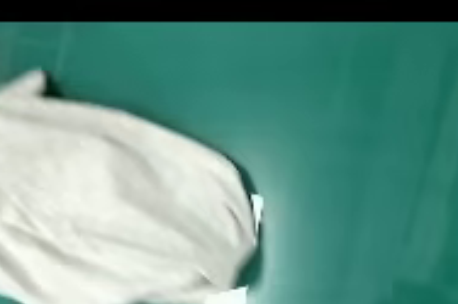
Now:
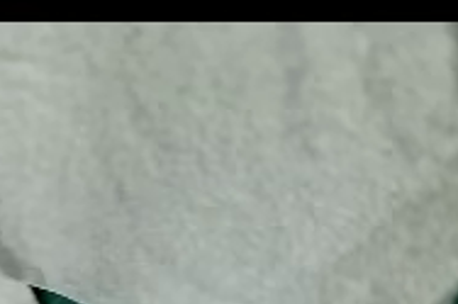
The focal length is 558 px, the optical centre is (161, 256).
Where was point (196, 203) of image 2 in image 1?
out of view
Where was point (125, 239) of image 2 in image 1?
out of view
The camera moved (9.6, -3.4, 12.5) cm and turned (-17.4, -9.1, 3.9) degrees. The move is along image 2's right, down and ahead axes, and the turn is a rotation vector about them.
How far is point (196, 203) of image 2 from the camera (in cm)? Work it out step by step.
In image 1: out of view, so can't triangulate
Depth ≈ 33.7 cm
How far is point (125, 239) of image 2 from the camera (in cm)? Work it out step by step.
In image 1: out of view, so can't triangulate
Depth ≈ 37.5 cm
